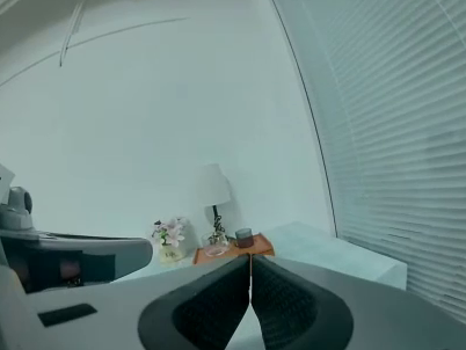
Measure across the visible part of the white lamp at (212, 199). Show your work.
Physical size ~ 12.6 cm
Edge pixels: (203, 204), (230, 191)
Size in the image = sqrt((230 - 203)**2 + (204 - 191)**2) = 30 px
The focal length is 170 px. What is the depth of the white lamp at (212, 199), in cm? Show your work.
Distance from the camera = focal length * physical size / size in the image = 170 * 12.6 / 30 = 71.4 cm
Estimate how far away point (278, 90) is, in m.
0.856
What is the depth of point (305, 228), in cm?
74.9
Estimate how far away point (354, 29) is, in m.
0.370
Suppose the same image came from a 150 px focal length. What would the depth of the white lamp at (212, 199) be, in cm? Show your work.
Distance from the camera = focal length * physical size / size in the image = 150 * 12.6 / 30 = 63.0 cm
